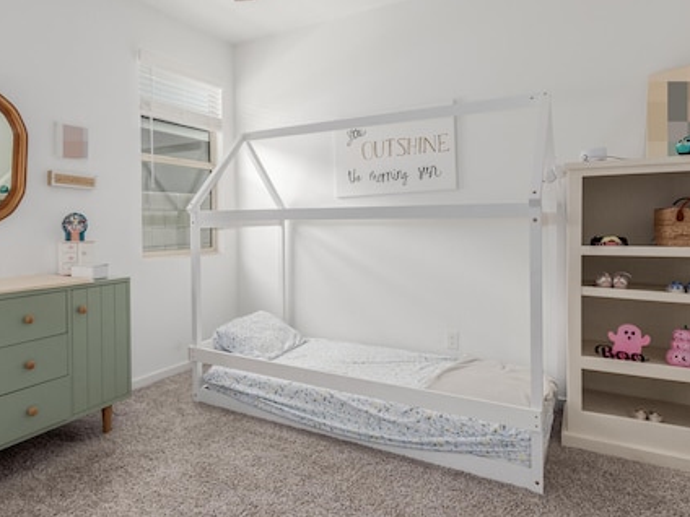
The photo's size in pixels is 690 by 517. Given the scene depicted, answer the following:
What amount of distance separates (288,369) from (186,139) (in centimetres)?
201

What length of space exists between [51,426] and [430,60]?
2.97 metres

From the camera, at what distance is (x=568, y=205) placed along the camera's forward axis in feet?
8.17

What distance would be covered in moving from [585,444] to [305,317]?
190cm

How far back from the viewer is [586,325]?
2905mm

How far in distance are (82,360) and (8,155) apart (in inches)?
43.7

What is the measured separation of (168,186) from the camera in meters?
3.43

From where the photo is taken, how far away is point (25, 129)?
236 cm

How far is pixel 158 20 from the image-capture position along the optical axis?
3.17m

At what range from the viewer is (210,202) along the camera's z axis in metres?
3.87

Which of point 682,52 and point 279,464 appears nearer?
point 279,464

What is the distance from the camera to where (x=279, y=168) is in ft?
12.3

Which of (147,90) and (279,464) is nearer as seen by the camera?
(279,464)

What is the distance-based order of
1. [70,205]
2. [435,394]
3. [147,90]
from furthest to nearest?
[147,90] > [70,205] > [435,394]

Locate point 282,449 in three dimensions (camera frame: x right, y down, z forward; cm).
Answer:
(-31, 90, 238)

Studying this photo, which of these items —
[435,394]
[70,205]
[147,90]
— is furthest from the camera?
[147,90]

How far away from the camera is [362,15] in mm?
3391

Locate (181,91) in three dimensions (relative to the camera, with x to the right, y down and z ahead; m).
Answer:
(-1.21, -1.23, 3.45)

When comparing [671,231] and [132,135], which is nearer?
[671,231]

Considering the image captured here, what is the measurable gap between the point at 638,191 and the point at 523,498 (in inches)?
64.7

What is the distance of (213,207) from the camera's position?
12.6ft

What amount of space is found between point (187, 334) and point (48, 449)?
1365 mm

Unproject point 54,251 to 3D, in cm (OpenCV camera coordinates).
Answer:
(-162, -4, 257)
